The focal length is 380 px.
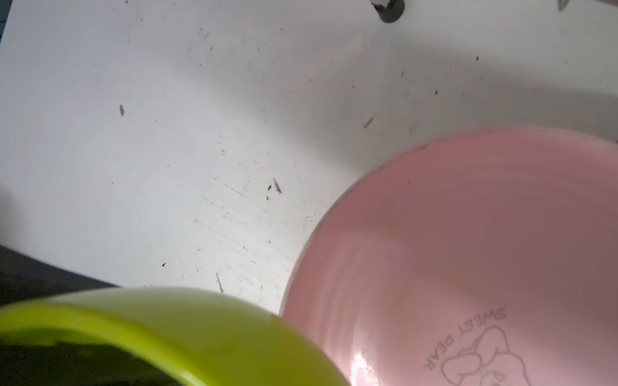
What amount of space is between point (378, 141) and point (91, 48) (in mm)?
292

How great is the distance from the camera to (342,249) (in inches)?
7.13

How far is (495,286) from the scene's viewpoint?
15.3 centimetres

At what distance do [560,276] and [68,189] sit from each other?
394mm

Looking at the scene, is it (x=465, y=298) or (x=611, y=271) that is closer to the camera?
(x=611, y=271)

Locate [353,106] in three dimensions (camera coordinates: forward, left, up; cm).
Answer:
(23.3, -2.9, 4.8)

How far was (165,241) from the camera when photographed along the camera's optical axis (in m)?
0.31

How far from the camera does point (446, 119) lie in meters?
0.20

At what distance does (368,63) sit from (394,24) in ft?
0.08

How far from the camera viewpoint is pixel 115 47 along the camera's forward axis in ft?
1.20

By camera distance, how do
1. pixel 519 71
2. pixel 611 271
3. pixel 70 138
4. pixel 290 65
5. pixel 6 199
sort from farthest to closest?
1. pixel 6 199
2. pixel 70 138
3. pixel 290 65
4. pixel 519 71
5. pixel 611 271

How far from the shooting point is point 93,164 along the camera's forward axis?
36.4cm

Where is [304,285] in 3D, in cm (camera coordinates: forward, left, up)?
(18.3, 0.1, -4.2)

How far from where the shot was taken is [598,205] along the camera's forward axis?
128mm

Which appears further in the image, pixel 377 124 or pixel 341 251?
pixel 377 124

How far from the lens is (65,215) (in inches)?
14.87

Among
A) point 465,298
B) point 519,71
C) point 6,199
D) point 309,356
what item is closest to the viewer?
point 309,356

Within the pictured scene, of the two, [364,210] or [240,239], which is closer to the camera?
[364,210]

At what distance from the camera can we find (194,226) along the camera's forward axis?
29.2 cm

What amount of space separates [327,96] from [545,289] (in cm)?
16.3

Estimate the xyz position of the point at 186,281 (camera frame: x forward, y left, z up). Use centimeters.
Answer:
(28.9, 8.4, -6.2)

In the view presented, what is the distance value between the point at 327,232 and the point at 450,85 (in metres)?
0.10

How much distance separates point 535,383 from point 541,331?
21mm
